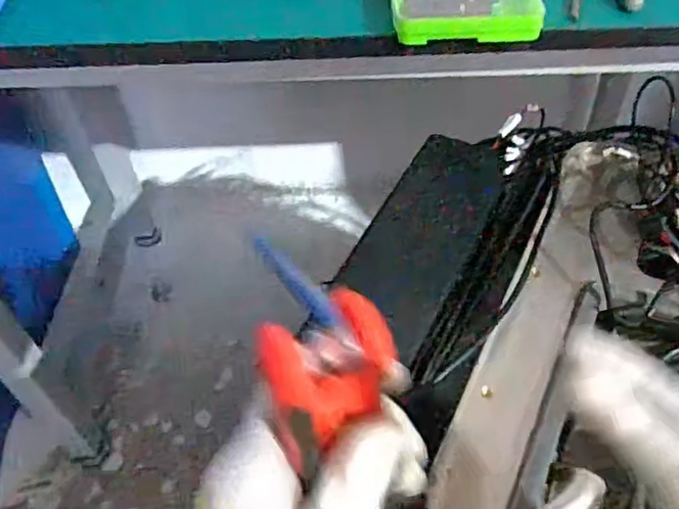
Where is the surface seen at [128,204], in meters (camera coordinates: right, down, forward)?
(-0.379, -0.092, 1.267)

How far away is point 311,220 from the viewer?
1.420 metres

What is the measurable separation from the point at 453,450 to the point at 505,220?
197mm

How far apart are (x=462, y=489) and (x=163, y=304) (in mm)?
1116

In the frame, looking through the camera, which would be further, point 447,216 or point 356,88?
point 356,88

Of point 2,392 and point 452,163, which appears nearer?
point 452,163

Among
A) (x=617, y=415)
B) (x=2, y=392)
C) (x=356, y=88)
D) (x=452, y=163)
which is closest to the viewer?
(x=617, y=415)

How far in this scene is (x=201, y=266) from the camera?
4.701 feet

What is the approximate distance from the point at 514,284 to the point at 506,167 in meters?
0.129

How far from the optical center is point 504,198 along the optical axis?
525mm

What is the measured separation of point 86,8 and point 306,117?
2.711 feet

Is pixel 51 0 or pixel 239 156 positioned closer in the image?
pixel 51 0

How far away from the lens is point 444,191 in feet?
1.769

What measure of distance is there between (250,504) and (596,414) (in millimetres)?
125

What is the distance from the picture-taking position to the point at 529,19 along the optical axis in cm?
41.2

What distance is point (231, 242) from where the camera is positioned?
56.39 inches

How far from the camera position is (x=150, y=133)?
1.298 metres

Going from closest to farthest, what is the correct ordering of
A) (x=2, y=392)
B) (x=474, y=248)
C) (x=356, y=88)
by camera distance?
(x=474, y=248), (x=2, y=392), (x=356, y=88)

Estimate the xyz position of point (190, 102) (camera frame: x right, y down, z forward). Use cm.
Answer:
(-27.5, -28.8, 128.9)

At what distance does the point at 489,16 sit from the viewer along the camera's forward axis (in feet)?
1.367

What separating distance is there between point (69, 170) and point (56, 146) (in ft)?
0.170

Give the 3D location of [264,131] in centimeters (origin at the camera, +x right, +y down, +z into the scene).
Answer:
(-14.5, -24.6, 133.7)

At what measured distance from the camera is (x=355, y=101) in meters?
1.299
